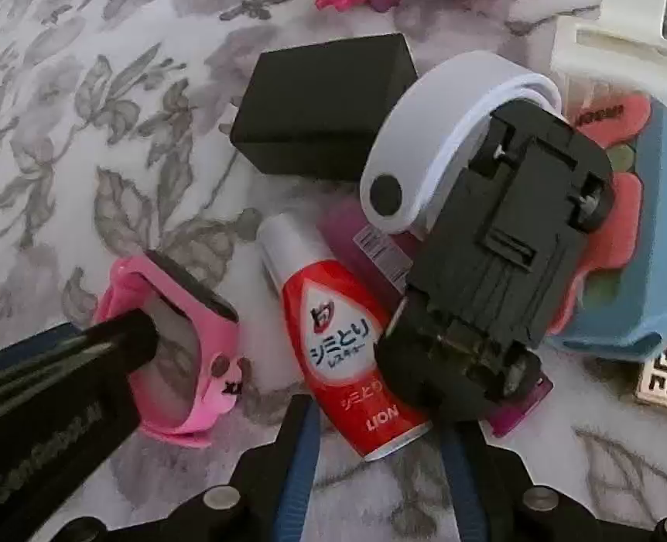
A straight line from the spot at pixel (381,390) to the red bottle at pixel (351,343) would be 0.014 m long.
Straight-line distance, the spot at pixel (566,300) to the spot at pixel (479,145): 0.041 m.
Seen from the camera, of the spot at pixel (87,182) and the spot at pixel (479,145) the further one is the spot at pixel (87,182).
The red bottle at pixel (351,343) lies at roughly 0.120 m from the camera.
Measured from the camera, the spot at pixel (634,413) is 0.106 m away.
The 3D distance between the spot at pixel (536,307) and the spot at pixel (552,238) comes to 0.016 m.
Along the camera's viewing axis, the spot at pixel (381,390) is 0.113 m out.
